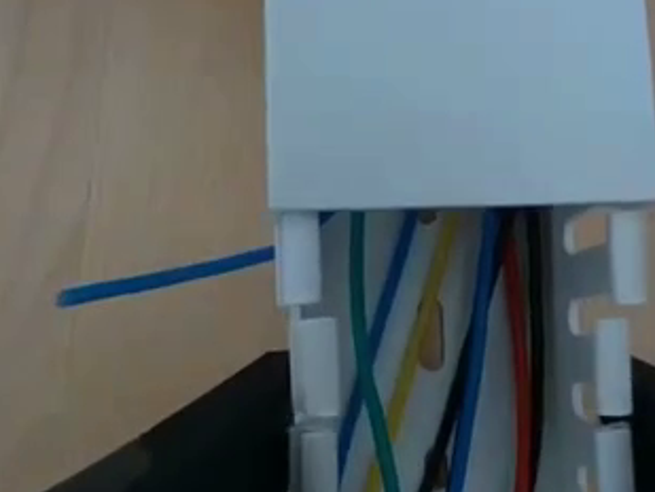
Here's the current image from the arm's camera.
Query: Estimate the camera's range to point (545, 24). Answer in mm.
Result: 80 millimeters
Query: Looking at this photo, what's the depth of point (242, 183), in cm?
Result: 13.6 centimeters
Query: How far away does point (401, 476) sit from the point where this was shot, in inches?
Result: 4.9 inches
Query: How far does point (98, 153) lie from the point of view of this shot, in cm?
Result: 13.8 centimeters
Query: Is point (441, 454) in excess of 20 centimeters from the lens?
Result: no
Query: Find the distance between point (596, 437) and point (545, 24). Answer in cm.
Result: 5.4 centimeters
